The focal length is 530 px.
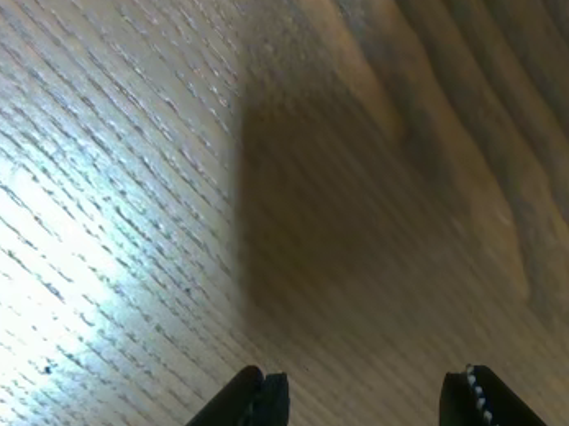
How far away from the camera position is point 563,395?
150 mm

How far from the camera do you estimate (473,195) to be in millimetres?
131

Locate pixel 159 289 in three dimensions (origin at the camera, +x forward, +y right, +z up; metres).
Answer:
(0.131, -0.028, -0.018)

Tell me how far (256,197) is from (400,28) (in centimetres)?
5.1

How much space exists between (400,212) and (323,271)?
0.02m

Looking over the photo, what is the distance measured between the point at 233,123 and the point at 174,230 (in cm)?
2.8

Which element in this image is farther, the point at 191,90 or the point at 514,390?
the point at 514,390

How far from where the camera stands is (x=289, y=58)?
119 mm

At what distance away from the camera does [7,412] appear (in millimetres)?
135

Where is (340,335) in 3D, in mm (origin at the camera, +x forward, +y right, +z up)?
(138, 15, -32)

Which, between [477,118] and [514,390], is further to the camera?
[514,390]

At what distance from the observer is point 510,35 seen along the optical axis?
0.396 ft

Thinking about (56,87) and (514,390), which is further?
(514,390)

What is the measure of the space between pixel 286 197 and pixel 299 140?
14mm

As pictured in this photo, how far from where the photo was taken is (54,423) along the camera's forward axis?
137 millimetres

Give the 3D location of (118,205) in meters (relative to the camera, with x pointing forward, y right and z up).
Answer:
(0.125, -0.036, 0.002)

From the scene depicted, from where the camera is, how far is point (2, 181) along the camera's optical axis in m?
0.12

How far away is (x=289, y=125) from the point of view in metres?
0.12

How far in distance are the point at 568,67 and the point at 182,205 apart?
0.10 m

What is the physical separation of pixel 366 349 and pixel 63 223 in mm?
79

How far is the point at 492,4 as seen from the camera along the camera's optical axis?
0.389 feet
